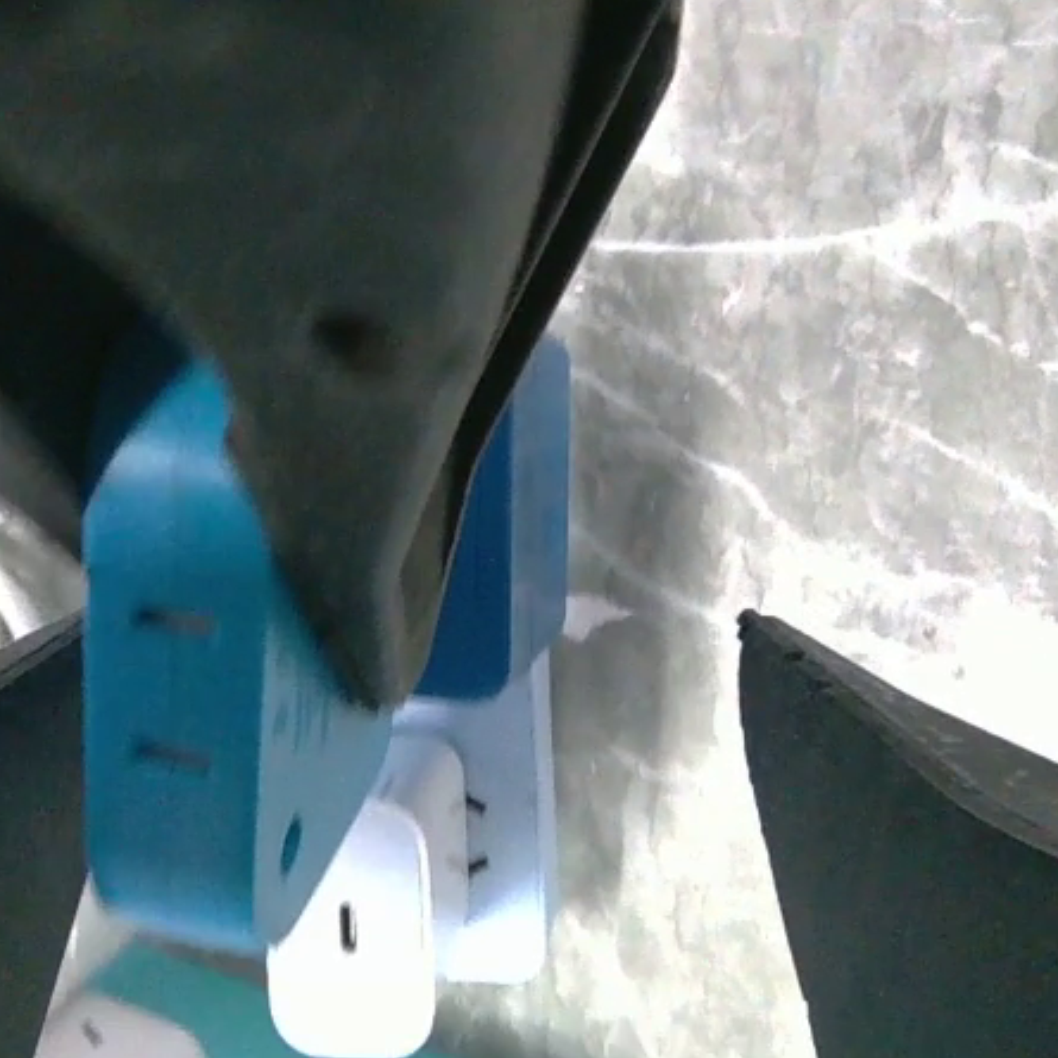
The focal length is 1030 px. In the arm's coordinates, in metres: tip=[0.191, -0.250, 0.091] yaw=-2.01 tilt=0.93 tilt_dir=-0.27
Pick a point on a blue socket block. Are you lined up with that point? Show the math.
Blue socket block: pixel (505, 586)
Going straight down, the gripper lands at: (435, 628)
Offset right in the image ≈ 0.012 m
Offset up in the image ≈ 0.007 m
Image right, in the arm's axes = (cos(yaw), sin(yaw)) = (cos(-2.01), sin(-2.01)) = (-0.425, -0.905)
Image up, in the arm's axes = (-sin(yaw), cos(yaw)) = (0.905, -0.425)
Move = offset right × image right + offset up × image up = 0.012 × (-0.425, -0.905) + 0.007 × (0.905, -0.425) = (0.001, -0.014) m
Goal = tip + move = (0.191, -0.250) + (0.001, -0.014) = (0.192, -0.264) m
Length of the move = √(0.001² + (-0.014)²) = 0.014 m
Lined up (within 0.02 m)? 0.014 < 0.02, so yes
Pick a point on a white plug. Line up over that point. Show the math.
White plug: pixel (357, 952)
Going straight down, the gripper lands at: (435, 628)
Offset right in the image ≈ -0.016 m
Offset up in the image ≈ -0.054 m
Image right, in the arm's axes = (cos(yaw), sin(yaw)) = (cos(-2.01), sin(-2.01)) = (-0.425, -0.905)
Image up, in the arm's axes = (-sin(yaw), cos(yaw)) = (0.905, -0.425)
Move = offset right × image right + offset up × image up = -0.016 × (-0.425, -0.905) + (-0.054) × (0.905, -0.425) = (-0.042, 0.037) m
Goal = tip + move = (0.191, -0.250) + (-0.042, 0.037) = (0.149, -0.213) m
Length of the move = √((-0.042)² + 0.037²) = 0.056 m
Already lined up (within 0.02 m)? 0.056 ≥ 0.02, so no
